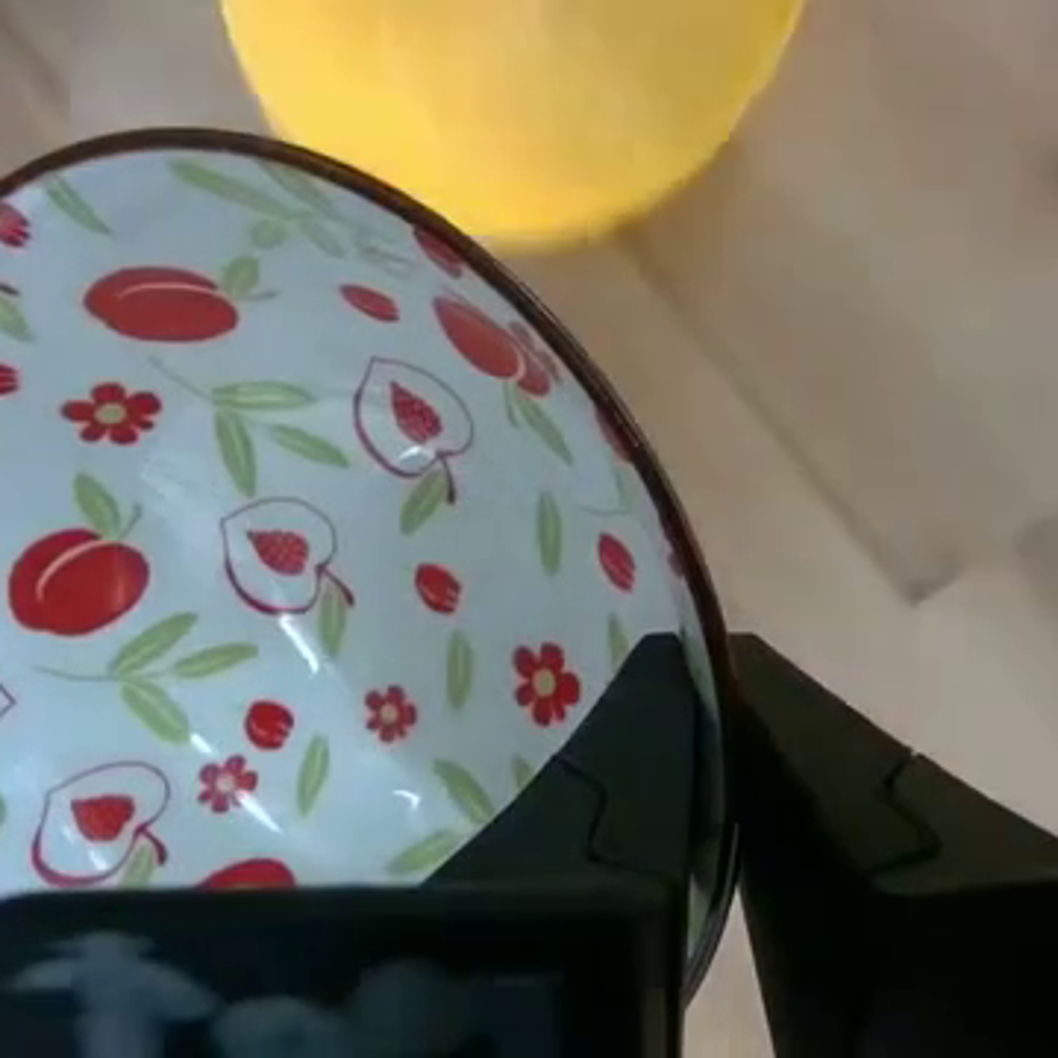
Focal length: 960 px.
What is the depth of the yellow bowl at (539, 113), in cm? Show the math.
Real size: about 10.1 cm
Edges: (274, 123), (736, 123)
Size in the image = 736 - 274 = 462 px
Distance from the camera = focal length * real size / size in the image = 960 * 10.1 / 462 = 21.0 cm
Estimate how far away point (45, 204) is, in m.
0.122
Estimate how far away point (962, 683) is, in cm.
23.2
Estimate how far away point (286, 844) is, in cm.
15.6
